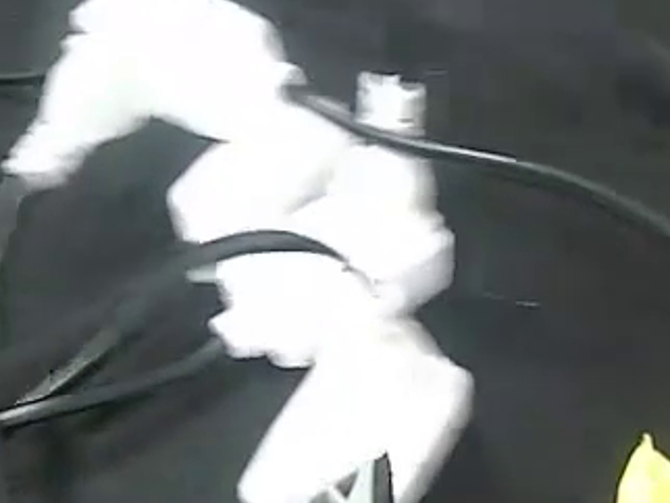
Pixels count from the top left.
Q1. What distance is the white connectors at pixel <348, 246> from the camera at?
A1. 23.4cm

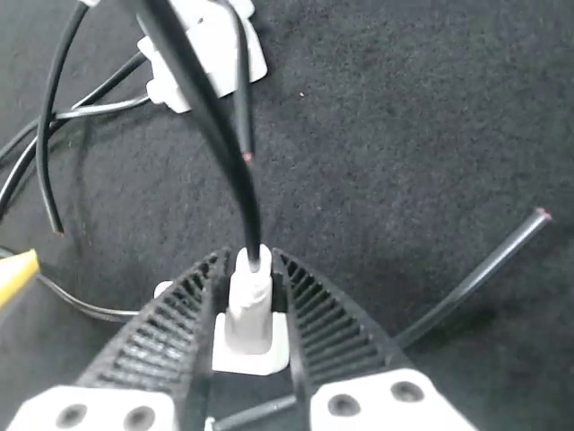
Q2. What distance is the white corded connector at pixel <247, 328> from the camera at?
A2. 11.7cm

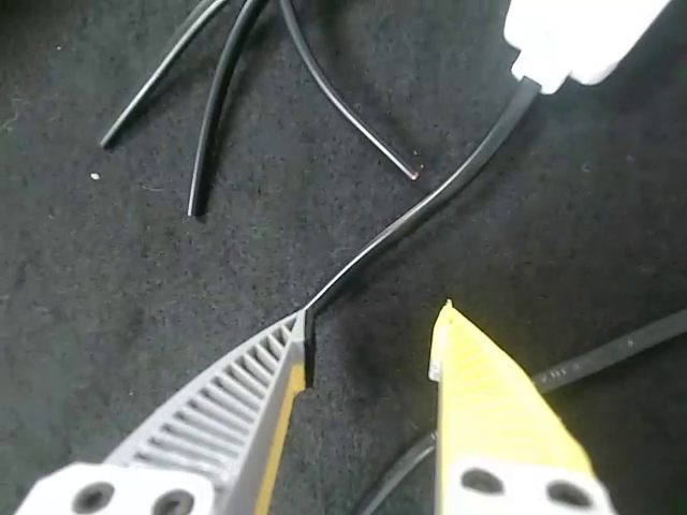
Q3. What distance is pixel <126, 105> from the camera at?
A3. 14.6cm

